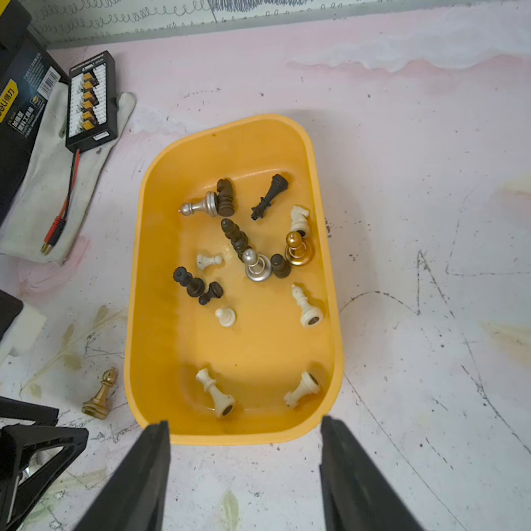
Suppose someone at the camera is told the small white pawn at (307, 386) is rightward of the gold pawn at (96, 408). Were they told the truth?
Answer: Yes
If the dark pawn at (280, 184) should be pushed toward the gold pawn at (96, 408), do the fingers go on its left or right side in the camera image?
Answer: Right
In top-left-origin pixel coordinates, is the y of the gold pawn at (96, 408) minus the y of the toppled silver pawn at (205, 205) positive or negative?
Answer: Positive
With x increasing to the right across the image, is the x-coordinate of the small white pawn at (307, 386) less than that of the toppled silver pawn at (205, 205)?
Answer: No
